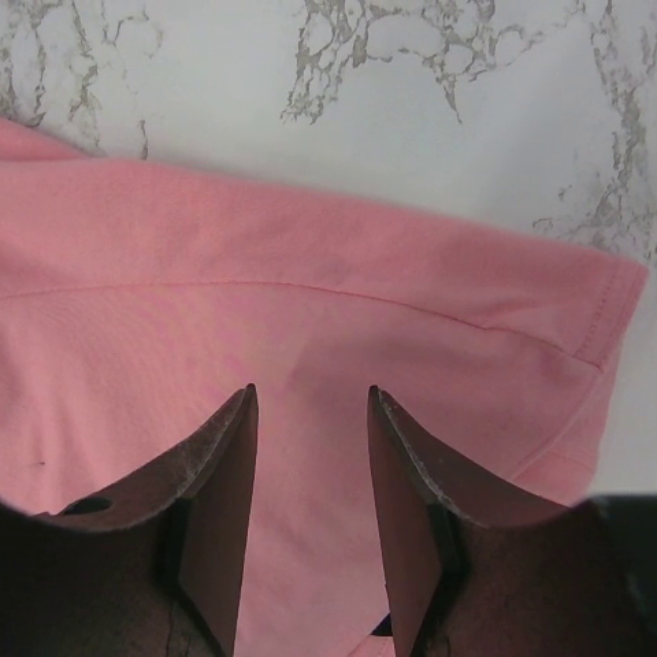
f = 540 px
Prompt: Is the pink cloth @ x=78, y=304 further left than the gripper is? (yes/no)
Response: yes

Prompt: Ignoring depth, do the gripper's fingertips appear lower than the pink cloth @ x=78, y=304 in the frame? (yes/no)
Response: yes

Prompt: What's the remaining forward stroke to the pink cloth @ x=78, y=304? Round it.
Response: 4cm

